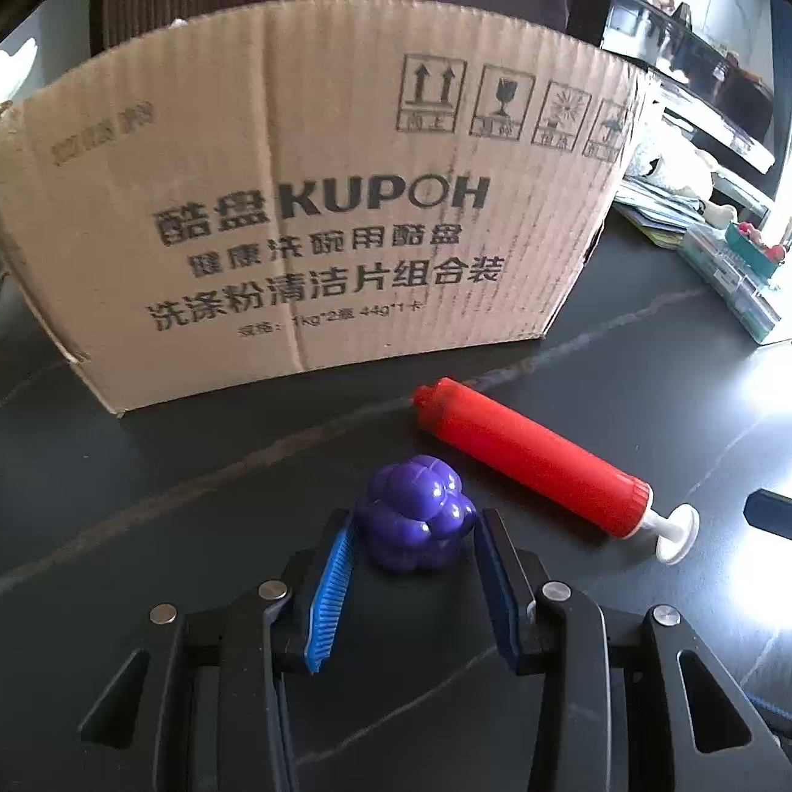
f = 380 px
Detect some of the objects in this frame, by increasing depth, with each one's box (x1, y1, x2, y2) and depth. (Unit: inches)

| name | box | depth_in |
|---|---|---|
| red hand pump | [414, 378, 699, 564] | 5.3 |
| stack of paper | [614, 177, 704, 248] | 11.8 |

